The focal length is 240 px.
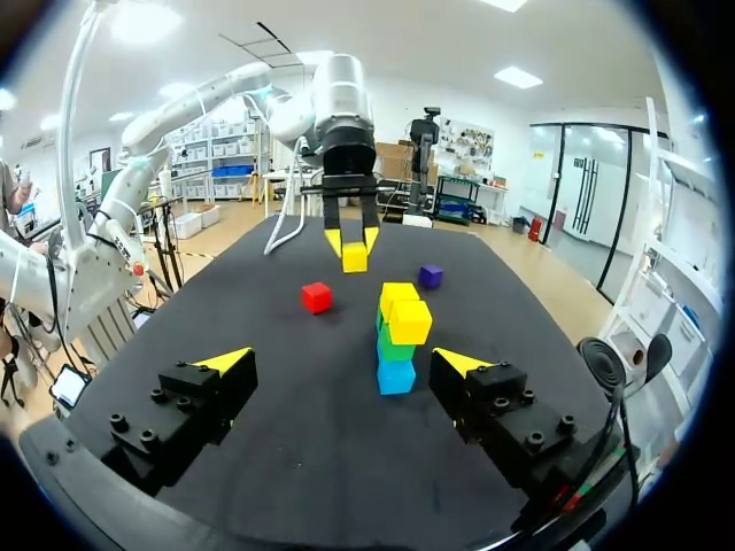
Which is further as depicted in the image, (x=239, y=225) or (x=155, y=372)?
(x=239, y=225)

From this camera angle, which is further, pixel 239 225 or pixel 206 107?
pixel 239 225

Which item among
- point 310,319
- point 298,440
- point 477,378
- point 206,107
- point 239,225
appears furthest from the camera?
point 239,225

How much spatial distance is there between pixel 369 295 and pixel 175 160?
12.925 ft

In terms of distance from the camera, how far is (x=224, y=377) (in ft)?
0.24

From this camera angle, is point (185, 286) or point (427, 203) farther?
point (427, 203)

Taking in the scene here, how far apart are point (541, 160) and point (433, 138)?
10.151 feet

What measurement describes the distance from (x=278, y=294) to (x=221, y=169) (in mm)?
4734

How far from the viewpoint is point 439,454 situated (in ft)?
0.51

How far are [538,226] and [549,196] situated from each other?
0.63 meters

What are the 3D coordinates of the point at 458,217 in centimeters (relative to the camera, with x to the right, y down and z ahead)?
(183.1, -84.3, 380.8)

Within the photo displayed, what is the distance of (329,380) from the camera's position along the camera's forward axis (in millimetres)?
231

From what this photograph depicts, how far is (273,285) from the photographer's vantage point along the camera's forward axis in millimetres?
386

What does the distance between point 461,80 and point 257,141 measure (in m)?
3.98

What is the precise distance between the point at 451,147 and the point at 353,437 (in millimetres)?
4766

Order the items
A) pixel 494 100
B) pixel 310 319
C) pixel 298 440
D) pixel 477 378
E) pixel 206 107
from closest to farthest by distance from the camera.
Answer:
1. pixel 477 378
2. pixel 298 440
3. pixel 310 319
4. pixel 206 107
5. pixel 494 100

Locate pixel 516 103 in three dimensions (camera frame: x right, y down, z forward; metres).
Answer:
(3.311, -3.282, 3.185)

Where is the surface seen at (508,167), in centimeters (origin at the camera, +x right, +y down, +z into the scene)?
(312.3, -199.4, 380.6)

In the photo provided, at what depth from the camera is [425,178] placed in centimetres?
245.8

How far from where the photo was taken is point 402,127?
3807mm

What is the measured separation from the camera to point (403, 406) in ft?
0.67

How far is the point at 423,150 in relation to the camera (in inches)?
89.64

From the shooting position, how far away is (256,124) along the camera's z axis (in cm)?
356.2
